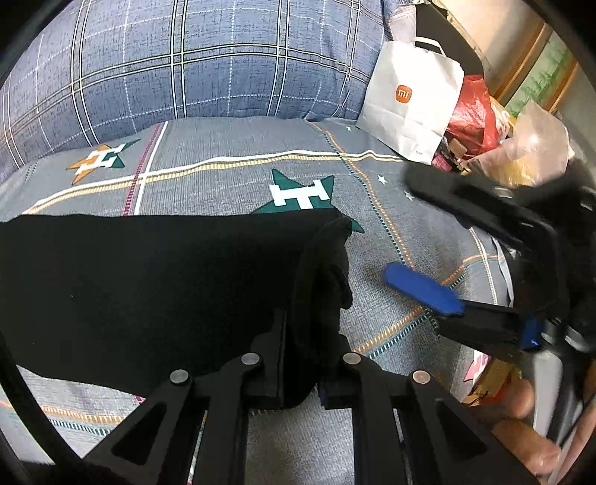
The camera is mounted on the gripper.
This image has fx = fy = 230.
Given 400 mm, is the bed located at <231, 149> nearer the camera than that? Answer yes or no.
Yes.
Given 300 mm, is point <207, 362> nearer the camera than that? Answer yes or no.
Yes.
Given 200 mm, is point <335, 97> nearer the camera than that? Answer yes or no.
No.
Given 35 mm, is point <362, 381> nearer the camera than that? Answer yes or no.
No.
